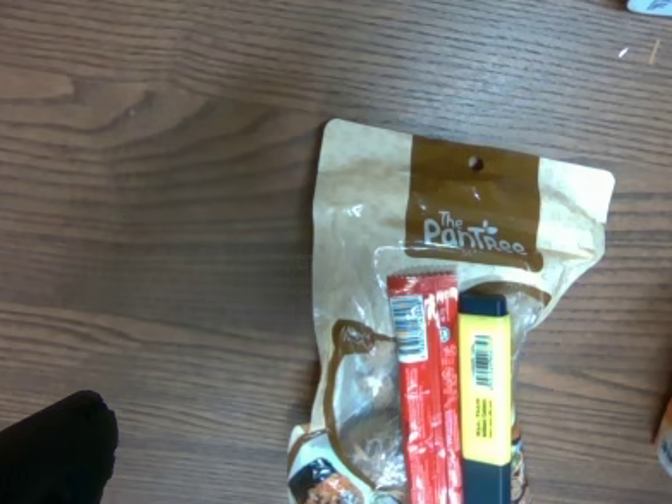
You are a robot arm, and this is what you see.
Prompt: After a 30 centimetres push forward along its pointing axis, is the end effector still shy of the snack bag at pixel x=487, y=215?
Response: No.

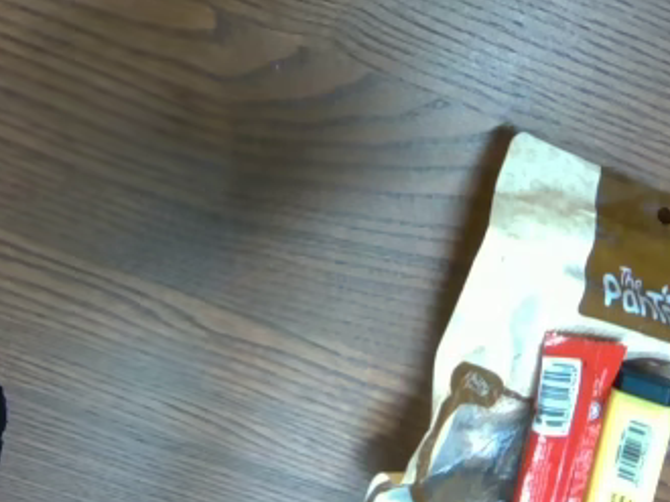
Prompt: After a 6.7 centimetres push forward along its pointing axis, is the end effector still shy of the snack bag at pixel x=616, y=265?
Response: Yes.

